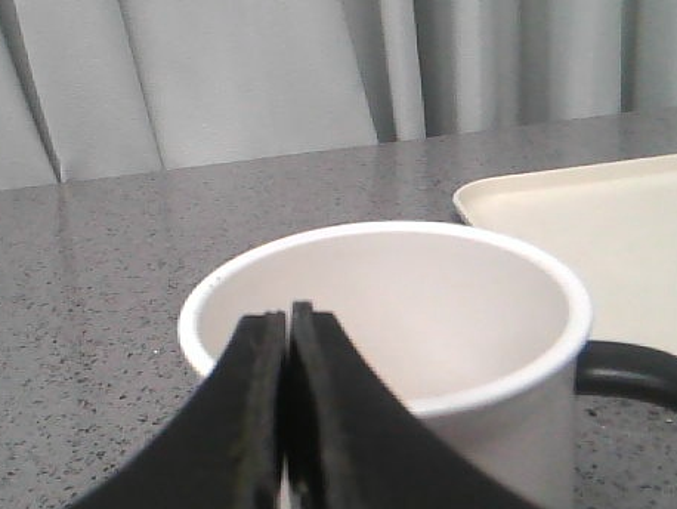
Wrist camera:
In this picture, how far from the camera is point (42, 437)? roughly 11.2 inches
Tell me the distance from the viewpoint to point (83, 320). roughly 14.7 inches
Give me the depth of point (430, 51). roughly 25.4 inches
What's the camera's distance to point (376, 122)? roughly 25.5 inches
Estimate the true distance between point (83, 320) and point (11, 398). roughly 2.7 inches
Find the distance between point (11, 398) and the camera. roughly 12.3 inches
